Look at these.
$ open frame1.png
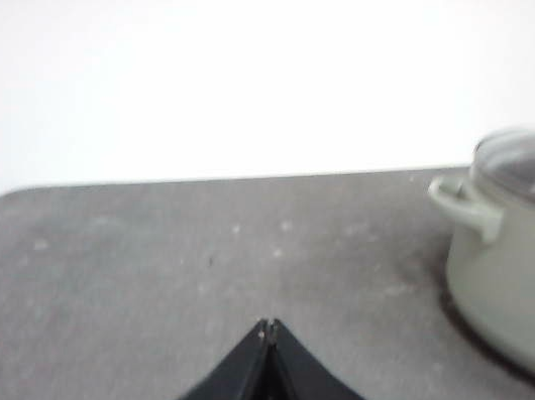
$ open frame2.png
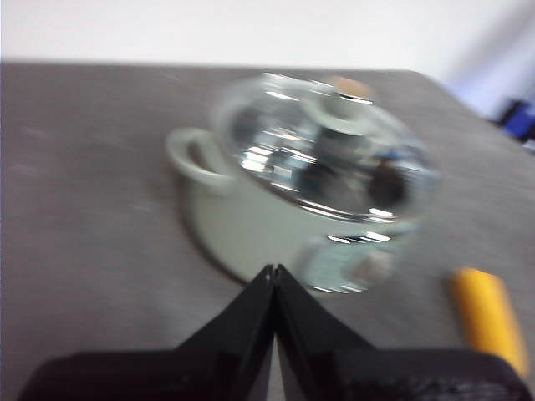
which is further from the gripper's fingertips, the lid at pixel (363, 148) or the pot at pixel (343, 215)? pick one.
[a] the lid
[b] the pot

a

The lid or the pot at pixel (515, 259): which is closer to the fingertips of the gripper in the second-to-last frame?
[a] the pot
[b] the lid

a

